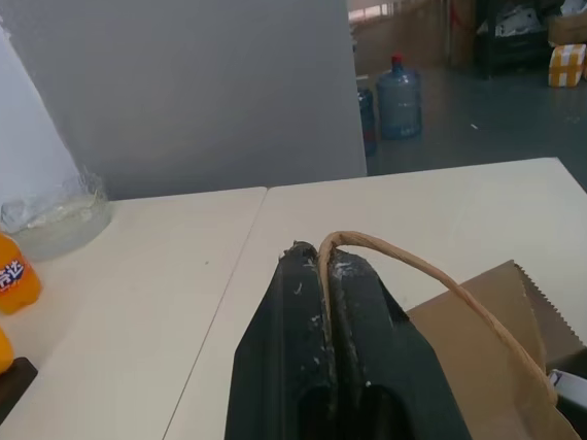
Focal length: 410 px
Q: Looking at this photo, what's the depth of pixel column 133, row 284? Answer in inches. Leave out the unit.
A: 19.7
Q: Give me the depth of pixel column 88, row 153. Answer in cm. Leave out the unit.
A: 79.9
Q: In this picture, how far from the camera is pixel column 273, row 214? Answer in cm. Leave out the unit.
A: 57.3
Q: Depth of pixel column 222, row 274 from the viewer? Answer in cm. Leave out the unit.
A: 48.2
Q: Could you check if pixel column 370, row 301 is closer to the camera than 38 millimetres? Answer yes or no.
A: no
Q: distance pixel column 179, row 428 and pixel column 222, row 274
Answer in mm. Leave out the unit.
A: 190
